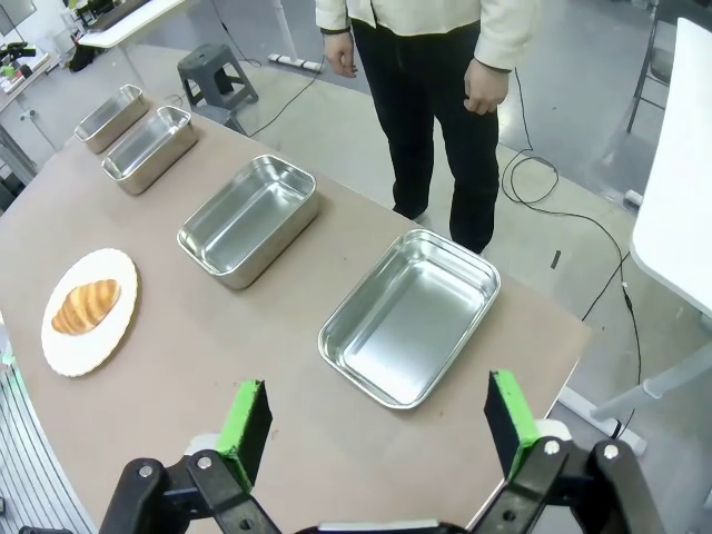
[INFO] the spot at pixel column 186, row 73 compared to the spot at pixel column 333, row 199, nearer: the spot at pixel column 333, row 199
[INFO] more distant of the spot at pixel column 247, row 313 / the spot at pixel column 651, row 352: the spot at pixel column 651, row 352
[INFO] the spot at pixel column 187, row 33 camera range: 314.8 centimetres
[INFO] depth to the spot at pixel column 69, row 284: 56.8 centimetres
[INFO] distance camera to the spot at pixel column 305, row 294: 49.5 centimetres
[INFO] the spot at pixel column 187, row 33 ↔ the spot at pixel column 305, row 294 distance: 387.9 centimetres
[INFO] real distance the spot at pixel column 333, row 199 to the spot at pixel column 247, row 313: 19.9 centimetres
